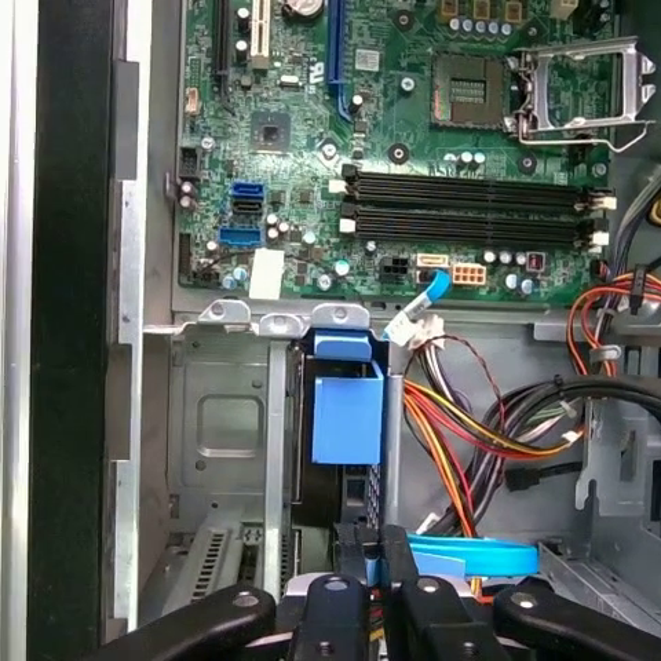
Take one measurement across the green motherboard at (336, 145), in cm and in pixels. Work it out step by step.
Actual size ≈ 24.2 cm
Edges: (181, 140), (608, 154)
Size in pixels = √((608 − 181)² + (154 − 140)²) = 427 px
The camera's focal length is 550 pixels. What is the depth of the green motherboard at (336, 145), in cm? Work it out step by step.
Distance from the camera = focal length × actual size ÷ size in pixels = 550 × 24.2 ÷ 427 = 31.2 cm
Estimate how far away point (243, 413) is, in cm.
31.6
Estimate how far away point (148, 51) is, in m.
0.147
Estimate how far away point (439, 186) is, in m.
0.301
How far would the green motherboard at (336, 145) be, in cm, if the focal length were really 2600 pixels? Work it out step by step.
Distance from the camera = focal length × actual size ÷ size in pixels = 2600 × 24.2 ÷ 427 = 147.4 cm
